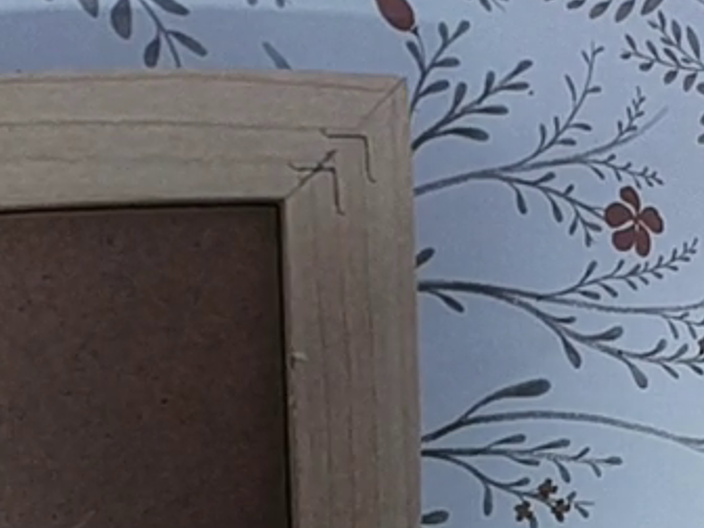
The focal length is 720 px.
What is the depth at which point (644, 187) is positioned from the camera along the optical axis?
0.141 metres

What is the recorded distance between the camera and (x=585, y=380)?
13.4 centimetres

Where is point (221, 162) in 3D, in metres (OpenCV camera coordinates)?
(-0.016, -0.013, 0.088)

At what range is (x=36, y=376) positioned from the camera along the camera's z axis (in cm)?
8.3

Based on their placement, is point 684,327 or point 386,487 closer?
point 386,487

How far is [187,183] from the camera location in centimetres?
8.7

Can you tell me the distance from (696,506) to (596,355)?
0.153 ft

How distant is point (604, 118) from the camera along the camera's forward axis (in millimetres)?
139

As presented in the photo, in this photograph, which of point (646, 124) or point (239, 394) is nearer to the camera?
point (239, 394)

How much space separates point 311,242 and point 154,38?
0.165 ft

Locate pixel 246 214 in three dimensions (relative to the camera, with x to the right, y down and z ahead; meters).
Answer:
(-0.014, -0.006, 0.092)

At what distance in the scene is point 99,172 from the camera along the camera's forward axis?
0.084 meters

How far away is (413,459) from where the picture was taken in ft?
0.306

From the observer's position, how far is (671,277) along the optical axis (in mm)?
142

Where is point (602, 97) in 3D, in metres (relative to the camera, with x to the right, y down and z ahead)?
(0.052, -0.035, 0.140)

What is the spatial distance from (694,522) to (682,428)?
0.023 metres

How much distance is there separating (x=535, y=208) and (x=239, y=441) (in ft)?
0.241

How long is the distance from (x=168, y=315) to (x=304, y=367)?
19mm

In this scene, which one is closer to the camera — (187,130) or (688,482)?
(187,130)

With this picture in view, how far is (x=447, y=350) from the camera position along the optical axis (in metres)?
0.125

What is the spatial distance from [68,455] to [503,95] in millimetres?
99
